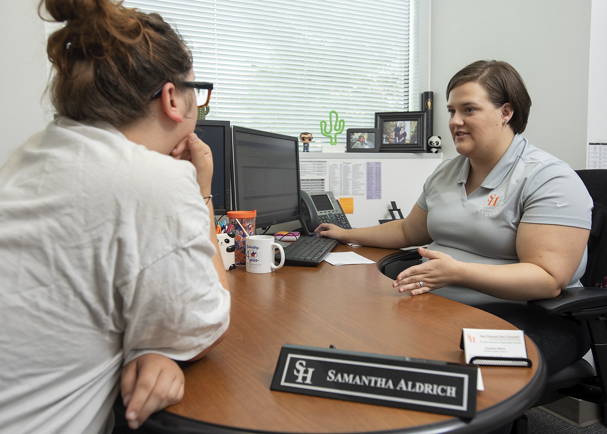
Side to side, the width of the desk phone is about 0.21 meters.
The overall length of the desk nameplate works out to 0.30 meters.
The picture puts the desk nameplate at a depth of 0.79 meters.
The distance separating the computer keyboard @ <307, 251> and the desk phone @ <321, 211> is roughly 0.46 meters.
Comparing how far the computer keyboard and the desk phone are from the camera, the nearer is the computer keyboard.
